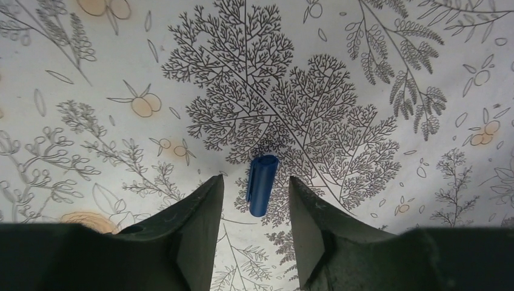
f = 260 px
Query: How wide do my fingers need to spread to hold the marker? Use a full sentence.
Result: Measured across, the marker comes to 0.6 inches.
